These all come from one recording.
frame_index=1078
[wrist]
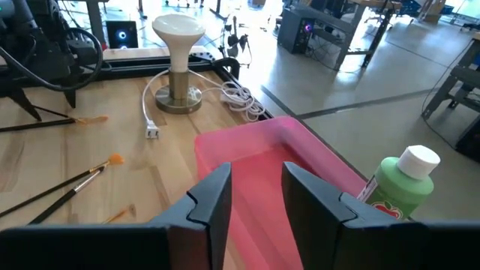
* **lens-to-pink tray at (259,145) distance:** 0.43 m
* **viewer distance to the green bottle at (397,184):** 0.23 m
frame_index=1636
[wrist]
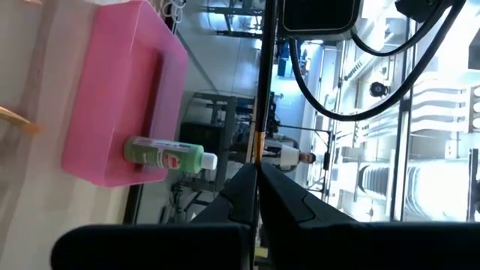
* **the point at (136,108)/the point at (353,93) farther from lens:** the point at (353,93)
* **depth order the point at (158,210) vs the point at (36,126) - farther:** the point at (158,210)
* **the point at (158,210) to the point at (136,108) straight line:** 2.38 m
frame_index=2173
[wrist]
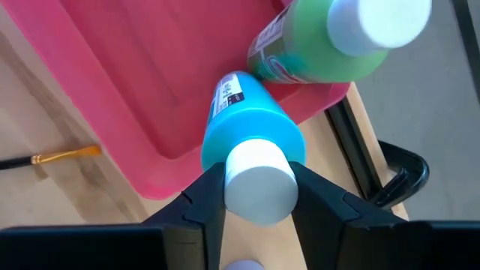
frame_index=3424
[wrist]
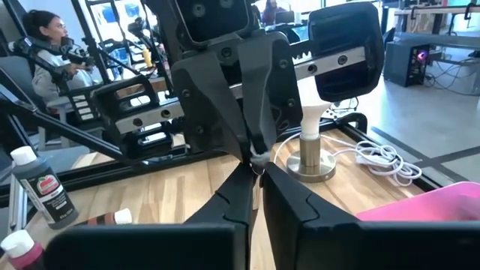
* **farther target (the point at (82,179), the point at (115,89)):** the point at (82,179)
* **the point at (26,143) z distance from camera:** 0.50 m
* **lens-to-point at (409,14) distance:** 3.07 m
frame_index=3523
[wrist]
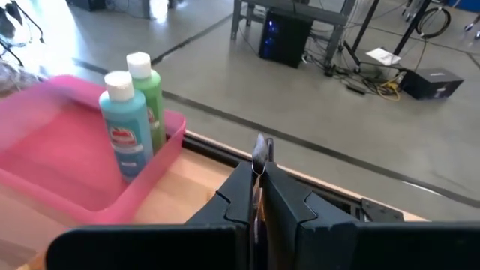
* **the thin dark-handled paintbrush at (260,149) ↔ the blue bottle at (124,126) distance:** 0.23 m
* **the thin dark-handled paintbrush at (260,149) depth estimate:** 0.10 m
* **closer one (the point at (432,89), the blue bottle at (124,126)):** the blue bottle at (124,126)
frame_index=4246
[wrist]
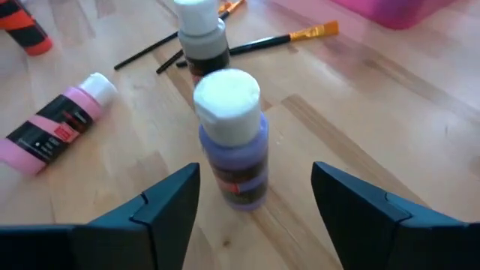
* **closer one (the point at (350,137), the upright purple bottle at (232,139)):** the upright purple bottle at (232,139)
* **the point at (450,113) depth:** 0.20 m
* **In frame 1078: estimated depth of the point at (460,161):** 1.98 m
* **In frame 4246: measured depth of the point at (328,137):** 0.19 m
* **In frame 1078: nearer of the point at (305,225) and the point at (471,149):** the point at (305,225)
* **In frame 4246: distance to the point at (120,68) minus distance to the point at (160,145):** 0.07 m
